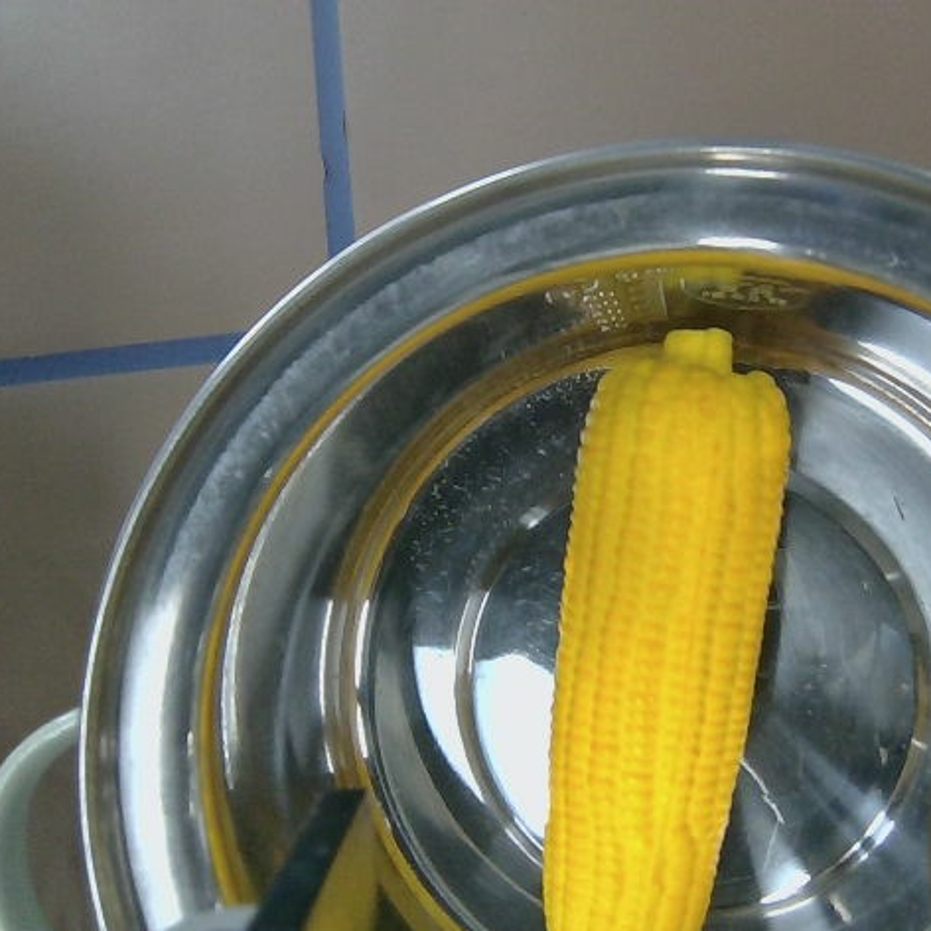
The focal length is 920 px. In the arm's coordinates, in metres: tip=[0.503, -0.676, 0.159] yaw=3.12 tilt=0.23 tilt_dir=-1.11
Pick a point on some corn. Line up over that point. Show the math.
Corn: at (685, 434)
Where the gripper would land: (658, 739)
Error right in the picture ≈ 0.009 m
Error up in the picture ≈ 0.073 m
Picture right, in the arm's axes = (cos(yaw), sin(yaw)) = (cos(3.12), sin(3.12)) = (-1.000, 0.022)
Picture up, in the arm's axes = (-sin(yaw), cos(yaw)) = (-0.022, -1.000)
Move = error right × picture right + error up × picture up = 0.009 × (-1.000, 0.022) + 0.073 × (-0.022, -1.000) = (-0.011, -0.073) m
Goal = tip + move = (0.503, -0.676) + (-0.011, -0.073) = (0.492, -0.749) m
Length of the move = √((-0.011)² + (-0.073)²) = 0.074 m
Already lined up (within 0.02 m)? 0.074 ≥ 0.02, so no
